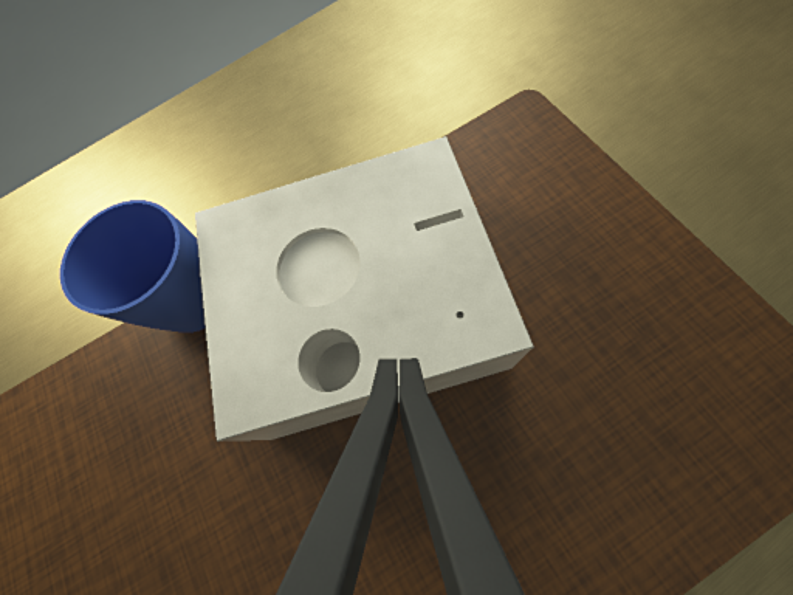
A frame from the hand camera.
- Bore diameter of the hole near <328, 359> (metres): 0.03
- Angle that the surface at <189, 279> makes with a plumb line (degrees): 4
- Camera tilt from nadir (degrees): 21
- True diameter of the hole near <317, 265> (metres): 0.05
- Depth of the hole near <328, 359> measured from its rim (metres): 0.03
